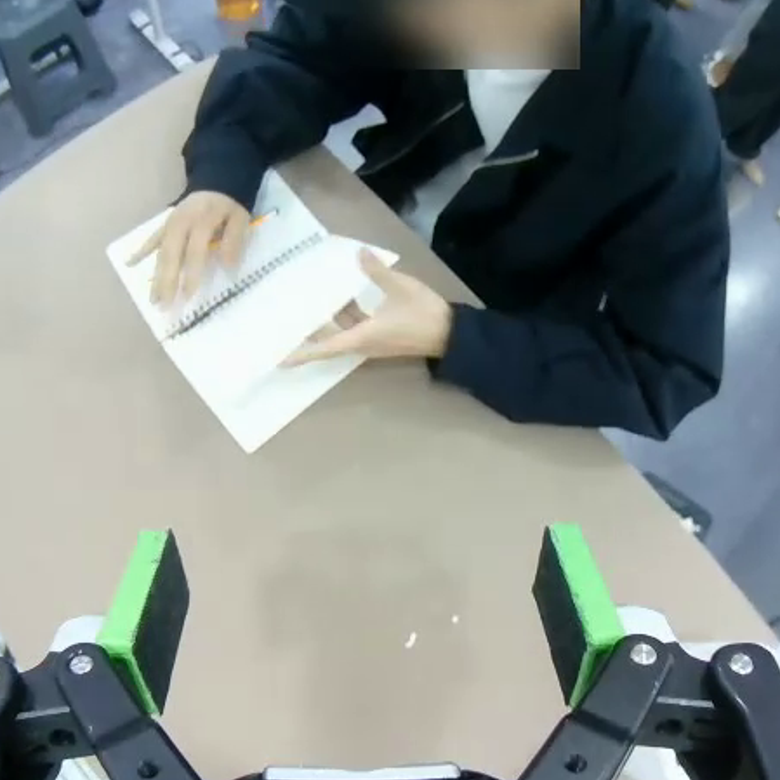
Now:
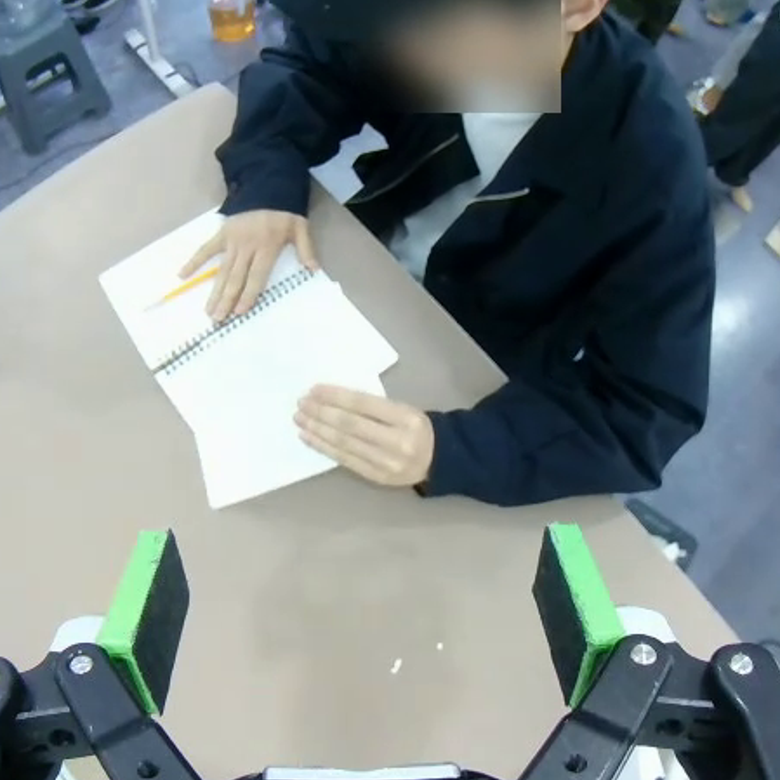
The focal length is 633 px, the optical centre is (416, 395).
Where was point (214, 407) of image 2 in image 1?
[222, 378]
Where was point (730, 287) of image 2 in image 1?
[743, 261]
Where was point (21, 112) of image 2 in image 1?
[26, 94]
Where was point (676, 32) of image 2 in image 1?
[685, 5]
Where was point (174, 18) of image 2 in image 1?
out of view
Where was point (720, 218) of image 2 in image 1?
[731, 190]
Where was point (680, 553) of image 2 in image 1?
[694, 528]
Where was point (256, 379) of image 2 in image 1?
[264, 350]
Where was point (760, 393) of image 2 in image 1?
[773, 367]
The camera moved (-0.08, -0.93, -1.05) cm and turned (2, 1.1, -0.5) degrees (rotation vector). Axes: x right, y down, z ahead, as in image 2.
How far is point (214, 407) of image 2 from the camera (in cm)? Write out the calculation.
In image 1: (222, 378)
Lens distortion: small
With the camera's turn undone = (222, 378) rotated by (-2, -1.1, 0.5) degrees = (209, 398)
Disparity in y = 398 − 407 = -9 px, too small to triangulate
Estimated depth ≈ 60.3 cm
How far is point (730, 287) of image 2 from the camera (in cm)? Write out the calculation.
In image 1: (743, 261)
Lens distortion: too large to triangulate
Estimated depth ≈ 182.7 cm
